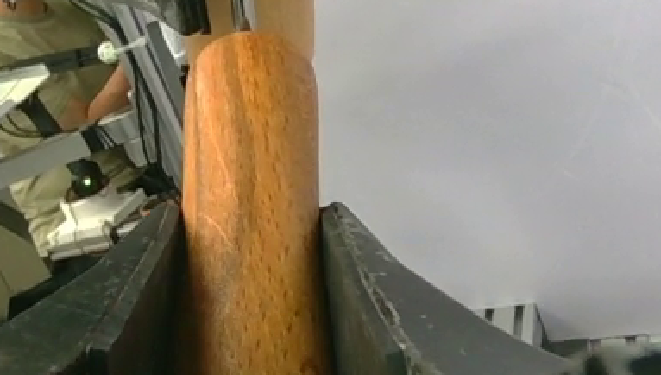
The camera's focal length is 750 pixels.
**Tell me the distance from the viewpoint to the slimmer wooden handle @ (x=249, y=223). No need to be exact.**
126 mm

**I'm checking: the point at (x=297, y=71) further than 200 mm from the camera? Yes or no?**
no

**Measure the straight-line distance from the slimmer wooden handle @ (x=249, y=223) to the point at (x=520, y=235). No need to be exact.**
647 mm

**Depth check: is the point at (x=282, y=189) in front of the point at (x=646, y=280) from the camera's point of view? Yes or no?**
yes

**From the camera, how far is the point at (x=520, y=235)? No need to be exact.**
742 mm

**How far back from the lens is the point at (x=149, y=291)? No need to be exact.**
99 mm

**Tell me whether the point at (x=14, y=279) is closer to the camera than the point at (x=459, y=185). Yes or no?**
no

